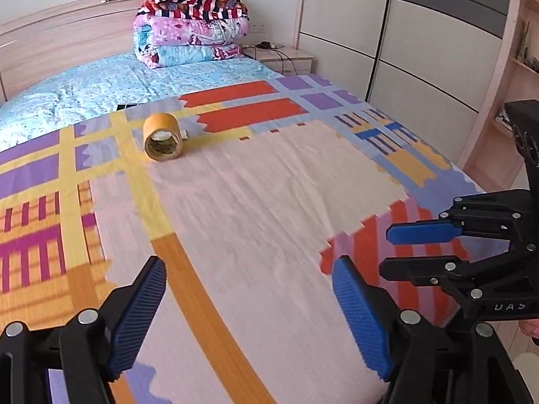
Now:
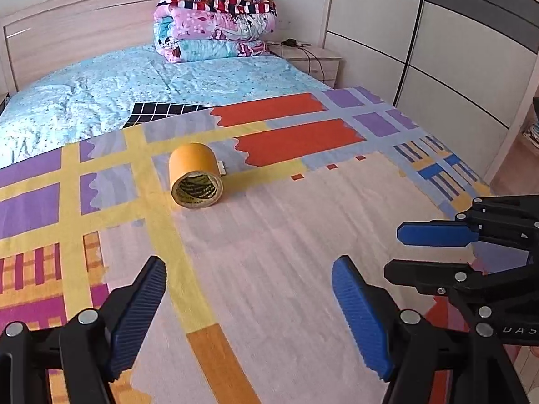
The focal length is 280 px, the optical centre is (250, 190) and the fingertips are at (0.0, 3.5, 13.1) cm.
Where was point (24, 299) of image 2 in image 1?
[29, 231]
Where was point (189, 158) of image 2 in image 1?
[156, 121]
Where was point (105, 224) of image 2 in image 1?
[95, 175]
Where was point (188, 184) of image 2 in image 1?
[158, 145]
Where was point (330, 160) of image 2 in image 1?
[273, 127]
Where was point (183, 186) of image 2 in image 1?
[153, 145]
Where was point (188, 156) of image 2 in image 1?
[155, 120]
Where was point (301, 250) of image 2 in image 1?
[242, 184]
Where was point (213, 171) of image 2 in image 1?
[174, 130]
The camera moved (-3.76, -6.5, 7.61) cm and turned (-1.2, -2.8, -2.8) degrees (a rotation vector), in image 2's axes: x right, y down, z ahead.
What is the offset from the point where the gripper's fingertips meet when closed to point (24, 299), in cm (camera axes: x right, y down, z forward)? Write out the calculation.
Match in image 1: (29, 231)
Lens distortion: too large to triangulate
Estimated depth: about 16.6 cm
Right of the camera: about -19.2 cm
Down from the camera: about 9.3 cm
Offset = (right, down, depth) - fingertips = (-19.2, 9.3, 16.6) - (0.0, 3.5, 13.1) = (-19.2, 5.8, 3.5) cm
Is that point where the fingertips would close? no
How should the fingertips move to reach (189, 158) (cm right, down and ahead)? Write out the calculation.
Match in image 1: (156, 121)
Lens distortion: too large to triangulate
Estimated depth: about 24.0 cm
Right of the camera = (x - centre x) * depth / focal length = (189 - 250) * 24.0 / 280 = -5.2 cm
Down from the camera = (y - centre y) * depth / focal length = (158 - 190) * 24.0 / 280 = -2.7 cm
Offset = (right, down, depth) - fingertips = (-5.2, -2.7, 24.0) - (0.0, 3.5, 13.1) = (-5.2, -6.2, 10.9) cm
Is that point where the fingertips would close? no
